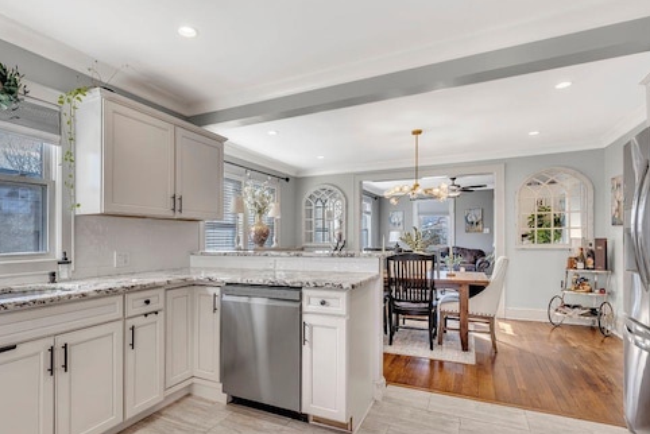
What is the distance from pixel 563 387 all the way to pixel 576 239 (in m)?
3.03

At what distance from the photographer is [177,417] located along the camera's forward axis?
2.31m

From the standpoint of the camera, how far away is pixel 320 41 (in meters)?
2.58

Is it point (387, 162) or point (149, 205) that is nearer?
point (149, 205)

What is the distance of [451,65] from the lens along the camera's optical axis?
265cm

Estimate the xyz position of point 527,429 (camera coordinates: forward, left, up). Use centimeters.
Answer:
(232, -132, -140)

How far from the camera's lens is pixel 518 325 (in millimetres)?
5169

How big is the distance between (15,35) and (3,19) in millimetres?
99

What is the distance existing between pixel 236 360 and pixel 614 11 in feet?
10.5

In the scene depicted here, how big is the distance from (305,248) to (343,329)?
4894 mm

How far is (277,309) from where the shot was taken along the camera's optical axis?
91.4 inches

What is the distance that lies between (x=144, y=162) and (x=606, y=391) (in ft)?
13.6

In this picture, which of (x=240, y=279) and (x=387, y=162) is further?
(x=387, y=162)

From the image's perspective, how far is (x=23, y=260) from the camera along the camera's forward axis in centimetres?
219

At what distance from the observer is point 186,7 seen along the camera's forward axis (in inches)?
85.8

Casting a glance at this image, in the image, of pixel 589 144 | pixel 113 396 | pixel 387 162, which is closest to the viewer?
pixel 113 396

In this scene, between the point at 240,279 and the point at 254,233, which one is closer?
the point at 240,279

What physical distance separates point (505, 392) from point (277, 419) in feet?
6.13

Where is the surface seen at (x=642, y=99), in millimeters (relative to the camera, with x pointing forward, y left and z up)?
(3810, -3106, 1138)

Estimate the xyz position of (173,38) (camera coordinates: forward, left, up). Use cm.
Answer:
(249, 107, 123)

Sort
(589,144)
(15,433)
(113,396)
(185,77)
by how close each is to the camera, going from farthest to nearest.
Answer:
(589,144), (185,77), (113,396), (15,433)

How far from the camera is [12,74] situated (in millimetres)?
2138

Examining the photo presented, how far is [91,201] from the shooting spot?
2.44 m
